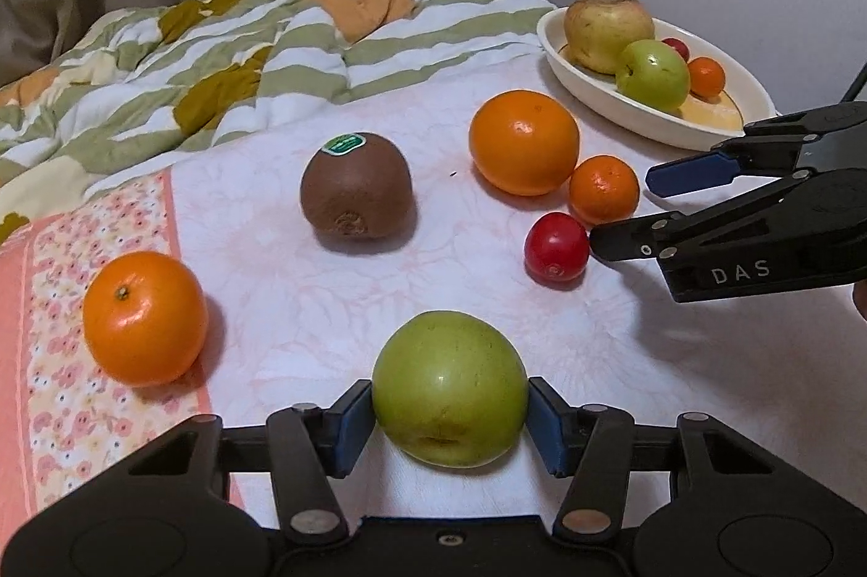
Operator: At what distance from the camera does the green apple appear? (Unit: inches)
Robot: 4.9
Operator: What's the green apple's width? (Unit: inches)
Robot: 1.9
